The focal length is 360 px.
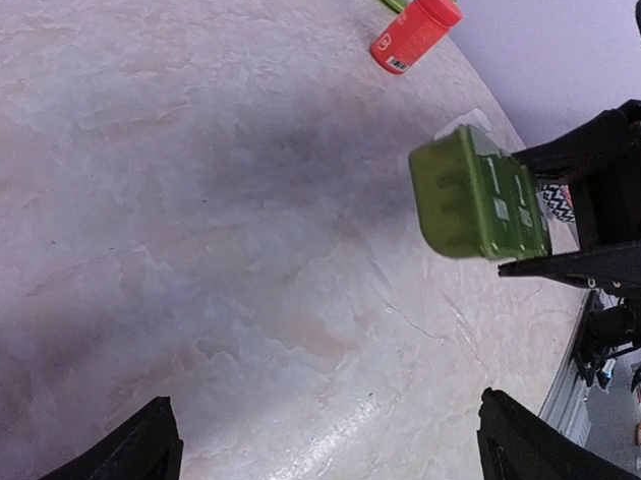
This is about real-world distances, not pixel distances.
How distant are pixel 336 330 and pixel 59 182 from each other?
184mm

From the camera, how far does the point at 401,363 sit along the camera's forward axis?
0.233 meters

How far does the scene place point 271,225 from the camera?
22.1 centimetres

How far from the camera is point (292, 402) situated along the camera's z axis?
7.23 inches

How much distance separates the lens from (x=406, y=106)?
368mm

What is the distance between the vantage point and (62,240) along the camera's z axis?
0.493 ft

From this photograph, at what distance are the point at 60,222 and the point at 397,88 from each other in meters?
0.351

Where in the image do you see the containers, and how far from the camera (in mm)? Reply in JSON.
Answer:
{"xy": [474, 194], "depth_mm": 93}

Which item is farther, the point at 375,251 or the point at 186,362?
the point at 375,251

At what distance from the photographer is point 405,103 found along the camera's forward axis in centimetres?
36.9

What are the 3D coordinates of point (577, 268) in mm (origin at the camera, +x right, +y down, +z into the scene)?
(109, 12, 125)

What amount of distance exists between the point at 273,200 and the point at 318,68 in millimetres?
162

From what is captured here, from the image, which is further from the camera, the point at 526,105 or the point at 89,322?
the point at 526,105

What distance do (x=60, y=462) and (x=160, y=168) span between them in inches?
6.60

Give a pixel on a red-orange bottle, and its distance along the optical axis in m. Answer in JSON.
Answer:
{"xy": [413, 32], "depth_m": 0.332}

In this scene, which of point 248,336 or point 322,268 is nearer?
point 248,336

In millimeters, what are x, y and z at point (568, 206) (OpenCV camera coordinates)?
(349, -47, 423)

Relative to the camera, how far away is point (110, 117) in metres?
0.187

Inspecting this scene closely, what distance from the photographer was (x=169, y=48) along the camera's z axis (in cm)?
23.0
